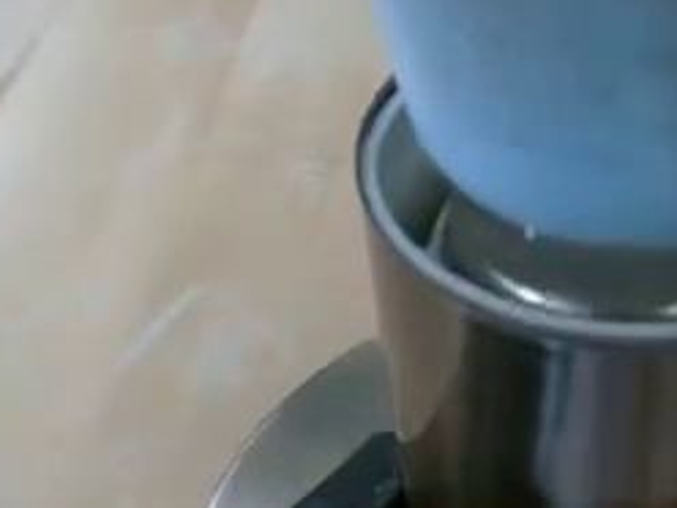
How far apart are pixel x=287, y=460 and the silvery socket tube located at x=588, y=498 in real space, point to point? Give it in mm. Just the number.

78

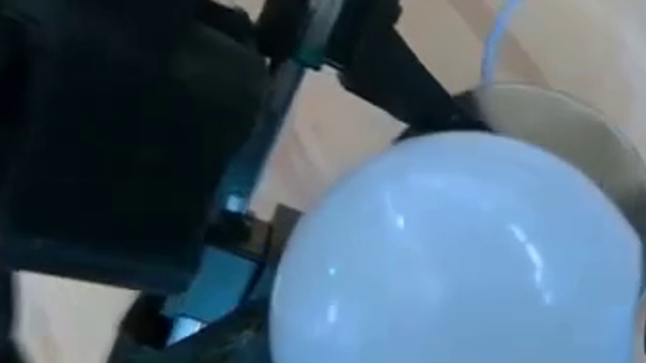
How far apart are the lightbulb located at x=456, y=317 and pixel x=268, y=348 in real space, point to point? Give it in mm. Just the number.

29

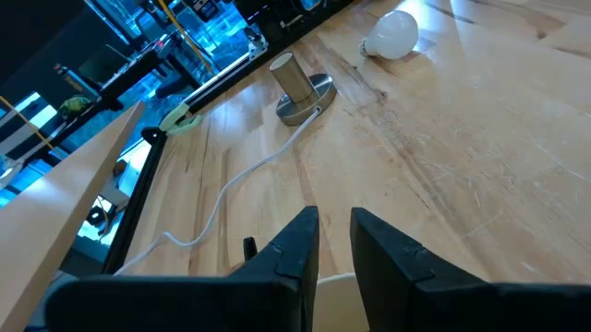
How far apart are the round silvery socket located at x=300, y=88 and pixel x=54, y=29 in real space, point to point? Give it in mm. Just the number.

3677

